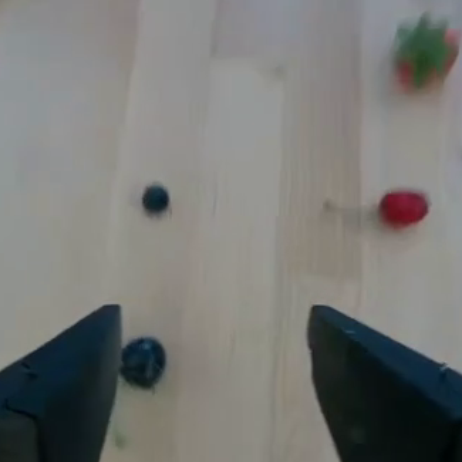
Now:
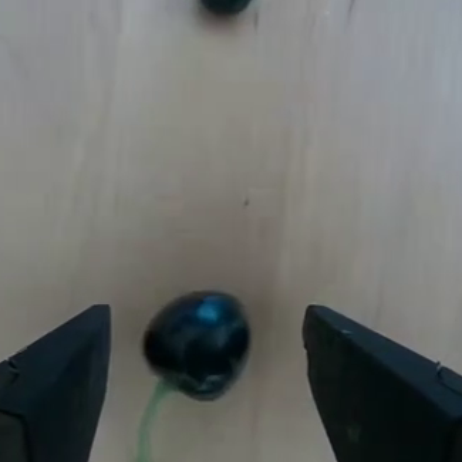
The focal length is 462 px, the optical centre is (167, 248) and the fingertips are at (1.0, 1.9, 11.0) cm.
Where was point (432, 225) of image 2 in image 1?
[255, 305]
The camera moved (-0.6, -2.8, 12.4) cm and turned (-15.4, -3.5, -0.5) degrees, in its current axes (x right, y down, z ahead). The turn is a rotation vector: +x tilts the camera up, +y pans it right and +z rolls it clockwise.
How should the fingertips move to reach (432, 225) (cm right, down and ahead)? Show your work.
In image 1: (255, 305)
Lens distortion: small
Corrected for the turn = (255, 305) rotated by (15.4, 3.5, 0.5) degrees = (285, 181)
Shift in x = 285 - 432 = -147 px
Pixels from centre = 285 - 167 = 118 px
Depth = (focal length · move right - pixels from centre · move ahead) / shift = (462 · (-0.6) - 118 · 12.4) / (-147) = (-277.2 - 1463.2) / (-147) = -1740.4 / (-147) = 11.8 cm
Right of the camera = (x - centre x) · depth / focal length = (432 - 167) · 11.8 / 462 = 6.8 cm
Down from the camera = (y - centre y) · depth / focal length = (225 - 248) · 11.8 / 462 = -0.6 cm
From the fingertips = (right, down, depth) - fingertips = (6.8, -0.6, 11.8) - (1.0, 1.9, 11.0) = (5.8, -2.5, 0.8) cm
Is that point where the fingertips would close? no
